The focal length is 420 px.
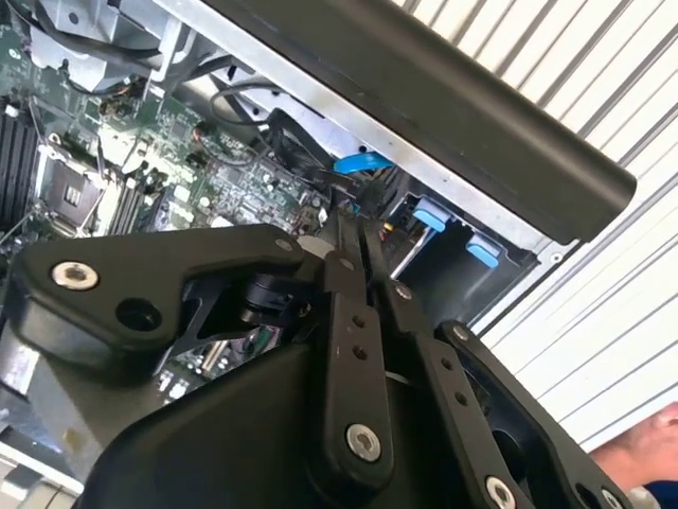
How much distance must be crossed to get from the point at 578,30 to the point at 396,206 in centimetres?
19.3

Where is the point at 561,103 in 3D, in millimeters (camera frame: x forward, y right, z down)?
(297, 161, -107)

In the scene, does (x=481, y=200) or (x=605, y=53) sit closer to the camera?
(x=481, y=200)

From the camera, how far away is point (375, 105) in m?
0.17

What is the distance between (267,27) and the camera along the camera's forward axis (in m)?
0.17

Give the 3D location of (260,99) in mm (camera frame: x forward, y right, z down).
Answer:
(250, -46, -92)

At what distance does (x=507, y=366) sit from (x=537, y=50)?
289 millimetres

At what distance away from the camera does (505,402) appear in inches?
3.92

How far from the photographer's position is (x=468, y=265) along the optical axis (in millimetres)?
267

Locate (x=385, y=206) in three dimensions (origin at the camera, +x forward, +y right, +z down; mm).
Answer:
(215, 24, -24)

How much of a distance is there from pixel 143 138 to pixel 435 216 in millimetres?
284

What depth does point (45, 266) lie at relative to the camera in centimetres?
6.9

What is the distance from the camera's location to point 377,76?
16.5cm

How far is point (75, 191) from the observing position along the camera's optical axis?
40.3 cm

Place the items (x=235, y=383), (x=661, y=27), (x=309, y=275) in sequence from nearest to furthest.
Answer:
1. (x=235, y=383)
2. (x=309, y=275)
3. (x=661, y=27)

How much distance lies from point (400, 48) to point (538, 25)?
0.17 metres

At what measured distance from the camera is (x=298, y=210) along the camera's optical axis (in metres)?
0.37

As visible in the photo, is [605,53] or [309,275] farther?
[605,53]

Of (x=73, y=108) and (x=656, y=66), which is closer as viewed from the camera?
(x=656, y=66)

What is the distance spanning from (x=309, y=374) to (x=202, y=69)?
20.3 cm

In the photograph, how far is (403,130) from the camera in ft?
0.57

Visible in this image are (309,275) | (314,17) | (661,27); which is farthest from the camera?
(661,27)
